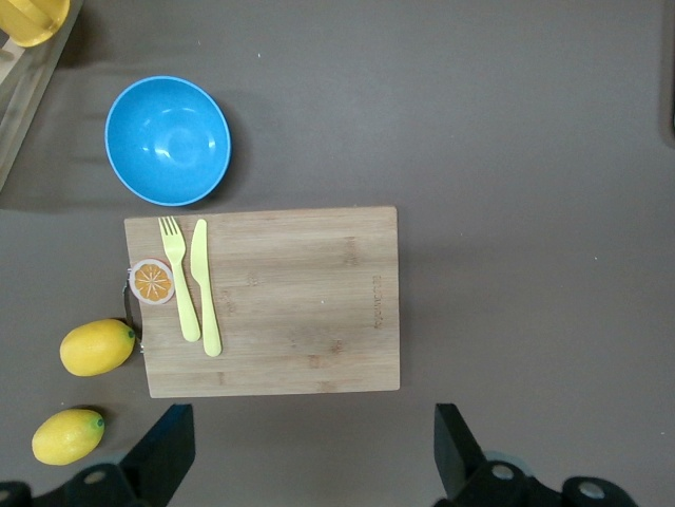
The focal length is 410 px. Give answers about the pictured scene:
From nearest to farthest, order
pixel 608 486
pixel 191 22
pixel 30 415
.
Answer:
pixel 608 486 → pixel 191 22 → pixel 30 415

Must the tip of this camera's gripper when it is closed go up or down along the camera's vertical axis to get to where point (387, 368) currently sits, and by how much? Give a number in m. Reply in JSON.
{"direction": "down", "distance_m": 0.079}

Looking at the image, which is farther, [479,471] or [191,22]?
[191,22]

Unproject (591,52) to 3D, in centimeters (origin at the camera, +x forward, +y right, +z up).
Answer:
(46.8, 28.9, 23.7)

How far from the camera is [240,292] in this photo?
0.506m

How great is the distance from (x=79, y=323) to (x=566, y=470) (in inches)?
27.16

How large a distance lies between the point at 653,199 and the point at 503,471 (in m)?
0.539

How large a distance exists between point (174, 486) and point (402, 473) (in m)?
0.510

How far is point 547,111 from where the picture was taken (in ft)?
1.575

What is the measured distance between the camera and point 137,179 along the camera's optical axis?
0.455 metres

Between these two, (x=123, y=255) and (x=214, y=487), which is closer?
(x=123, y=255)

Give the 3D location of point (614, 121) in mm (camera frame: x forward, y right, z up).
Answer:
(482, 326, 162)

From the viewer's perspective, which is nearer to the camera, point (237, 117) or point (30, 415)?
point (237, 117)

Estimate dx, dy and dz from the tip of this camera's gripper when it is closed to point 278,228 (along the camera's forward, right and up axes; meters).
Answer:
(0.328, -0.064, 0.097)

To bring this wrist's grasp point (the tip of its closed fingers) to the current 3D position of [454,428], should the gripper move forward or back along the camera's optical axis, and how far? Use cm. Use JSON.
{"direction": "back", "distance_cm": 3.6}

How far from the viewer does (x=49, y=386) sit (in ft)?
1.783

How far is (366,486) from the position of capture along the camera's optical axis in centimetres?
57.0

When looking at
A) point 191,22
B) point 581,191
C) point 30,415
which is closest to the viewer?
point 191,22

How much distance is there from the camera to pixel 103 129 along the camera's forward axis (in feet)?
1.591

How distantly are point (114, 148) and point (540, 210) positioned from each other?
49.9 cm

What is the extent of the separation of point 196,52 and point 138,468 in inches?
18.74

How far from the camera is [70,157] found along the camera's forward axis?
0.491m

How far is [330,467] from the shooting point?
565mm

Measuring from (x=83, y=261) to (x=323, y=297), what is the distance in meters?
0.307

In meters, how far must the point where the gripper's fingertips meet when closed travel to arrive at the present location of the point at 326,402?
0.405

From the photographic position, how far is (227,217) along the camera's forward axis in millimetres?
490

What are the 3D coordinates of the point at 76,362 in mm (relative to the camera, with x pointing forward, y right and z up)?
(477, -312, -123)
